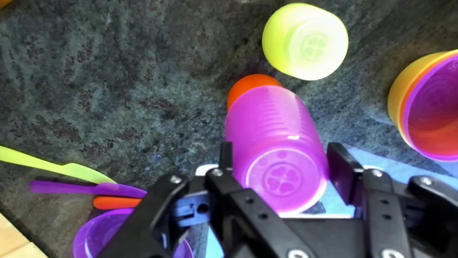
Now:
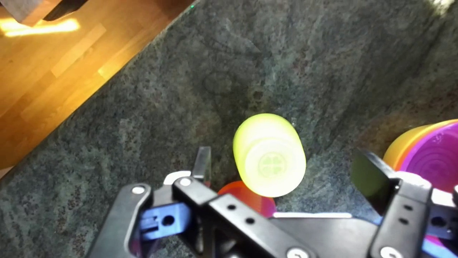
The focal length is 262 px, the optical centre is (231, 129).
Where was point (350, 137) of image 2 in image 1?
[376, 49]
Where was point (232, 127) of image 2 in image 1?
[268, 11]
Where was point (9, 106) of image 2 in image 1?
out of view
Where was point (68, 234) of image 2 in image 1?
[75, 87]
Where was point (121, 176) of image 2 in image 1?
[140, 37]
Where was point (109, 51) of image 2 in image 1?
out of view
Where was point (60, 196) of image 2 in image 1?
[69, 45]
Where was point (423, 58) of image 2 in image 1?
out of view
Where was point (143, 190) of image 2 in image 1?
on the gripper
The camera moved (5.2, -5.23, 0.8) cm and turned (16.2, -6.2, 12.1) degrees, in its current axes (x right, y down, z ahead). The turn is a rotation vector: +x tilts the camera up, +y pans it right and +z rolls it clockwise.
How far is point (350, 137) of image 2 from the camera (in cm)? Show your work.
In image 1: (376, 49)
Lens distortion: small
Corrected for the turn = (376, 49) rotated by (-16.2, 6.2, -12.1) degrees = (392, 91)
Shift in y = 91 - 137 = -46 px
Pixels from centre = 91 - 129 = -38 px
Depth = (focal length · move down - pixels from centre · move ahead) / shift = (262 · (-5.23) - (-38) · 0.8) / (-46) = (-1370.26 - (-30.4)) / (-46) = -1339.86 / (-46) = 29.1 cm
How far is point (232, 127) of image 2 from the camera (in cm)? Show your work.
In image 1: (268, 11)
Lens distortion: small
Corrected for the turn = (268, 11) rotated by (-16.2, 6.2, -12.1) degrees = (276, 83)
Shift in x = 276 - 232 = 44 px
Pixels from centre = 276 - 231 = 45 px
Depth = (focal length · move right - pixels from centre · move ahead) / shift = (262 · 5.2 - 45 · 0.8) / 44 = (1362.4 - 36) / 44 = 1326.4 / 44 = 30.1 cm
